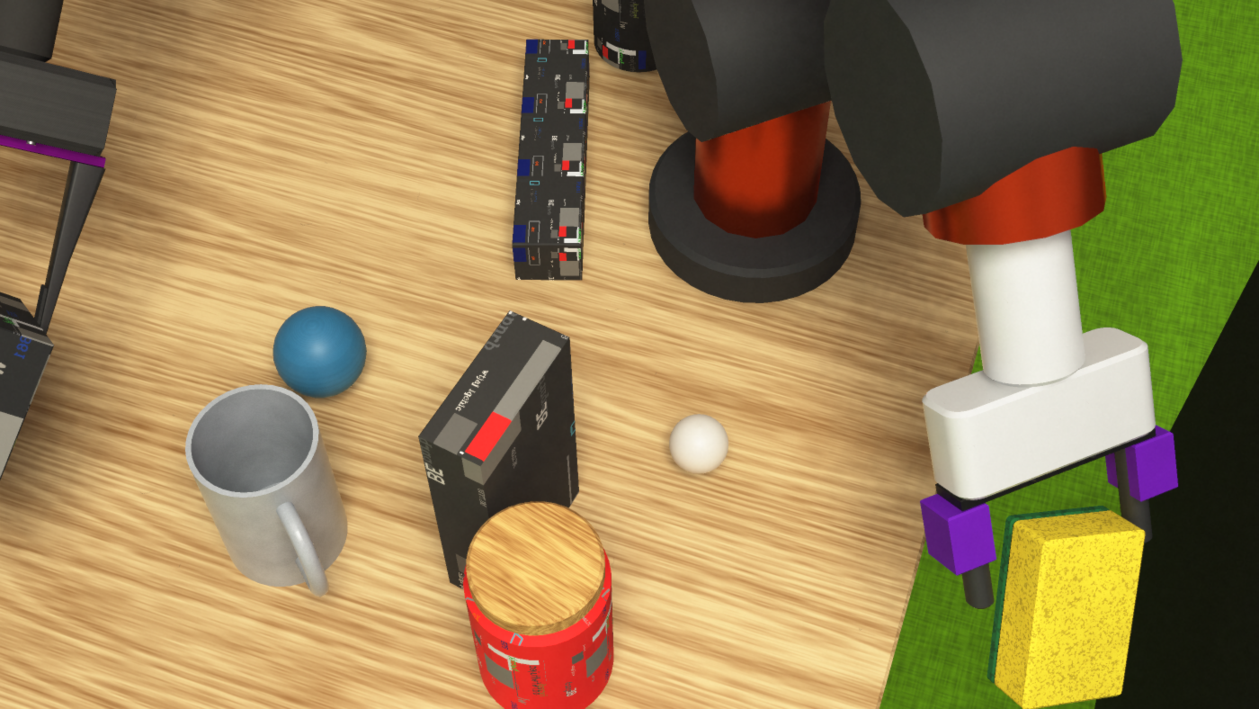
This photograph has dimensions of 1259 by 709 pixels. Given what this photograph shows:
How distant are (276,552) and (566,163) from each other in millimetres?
329

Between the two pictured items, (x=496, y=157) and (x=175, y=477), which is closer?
(x=175, y=477)

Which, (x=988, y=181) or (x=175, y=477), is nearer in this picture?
(x=988, y=181)

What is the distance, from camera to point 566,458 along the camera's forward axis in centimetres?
90.8

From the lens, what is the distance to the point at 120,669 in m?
0.897

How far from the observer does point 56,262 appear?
2.868 feet

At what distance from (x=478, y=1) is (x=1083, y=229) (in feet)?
3.526

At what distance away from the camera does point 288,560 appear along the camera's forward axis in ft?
2.959

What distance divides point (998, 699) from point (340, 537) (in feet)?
3.128

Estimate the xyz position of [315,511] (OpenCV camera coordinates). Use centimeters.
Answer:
(-17.4, 8.7, 88.3)

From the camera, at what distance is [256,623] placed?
35.91 inches

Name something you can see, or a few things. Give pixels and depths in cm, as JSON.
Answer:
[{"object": "jar", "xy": [540, 607], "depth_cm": 78.2}]

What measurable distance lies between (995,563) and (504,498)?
1.041m

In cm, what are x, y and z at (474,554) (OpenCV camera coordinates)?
(-7.8, 10.0, 79.9)

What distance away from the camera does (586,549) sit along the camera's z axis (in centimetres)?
80.0

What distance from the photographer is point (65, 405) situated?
99.7 cm

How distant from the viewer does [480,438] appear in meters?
0.790
